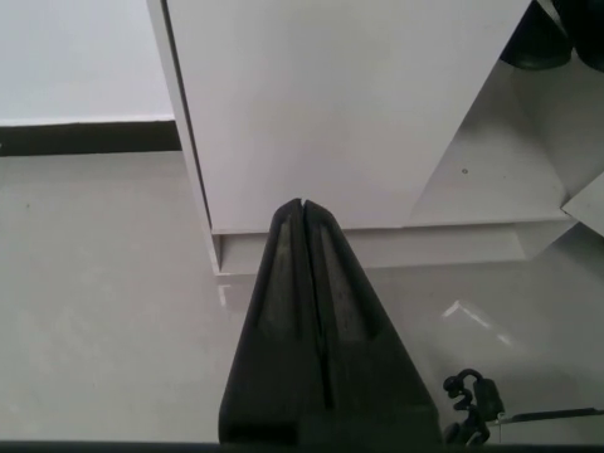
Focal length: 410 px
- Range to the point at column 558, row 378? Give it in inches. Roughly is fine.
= 20
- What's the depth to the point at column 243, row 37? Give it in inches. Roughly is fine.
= 9
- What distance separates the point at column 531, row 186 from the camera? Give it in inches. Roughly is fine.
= 19
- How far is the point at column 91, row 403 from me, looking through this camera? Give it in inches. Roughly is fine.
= 17
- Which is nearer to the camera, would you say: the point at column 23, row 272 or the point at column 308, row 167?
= point at column 308, row 167
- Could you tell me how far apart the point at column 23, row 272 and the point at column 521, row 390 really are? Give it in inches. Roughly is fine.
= 24
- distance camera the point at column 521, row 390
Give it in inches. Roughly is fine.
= 19
